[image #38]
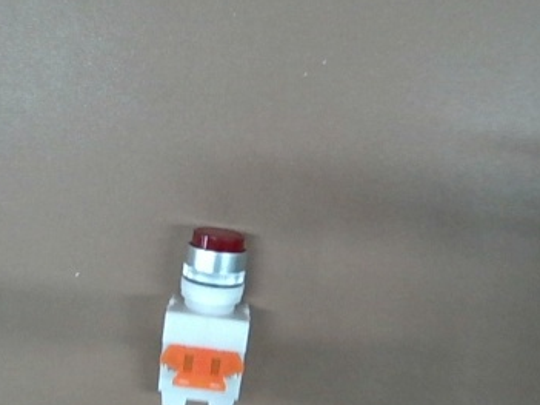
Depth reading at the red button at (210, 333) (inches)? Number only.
10.0
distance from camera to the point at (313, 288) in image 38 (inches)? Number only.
11.2
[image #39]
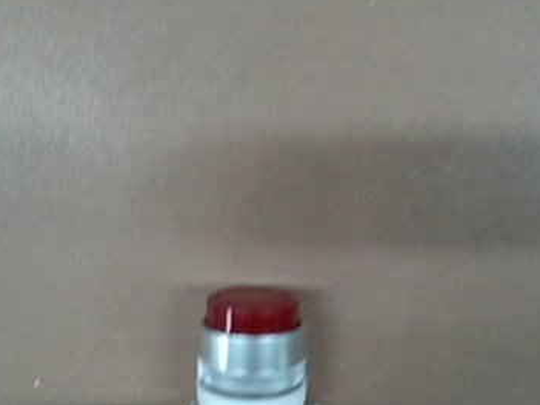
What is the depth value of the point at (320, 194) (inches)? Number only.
6.3
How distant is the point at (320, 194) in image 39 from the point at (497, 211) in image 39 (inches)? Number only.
1.9
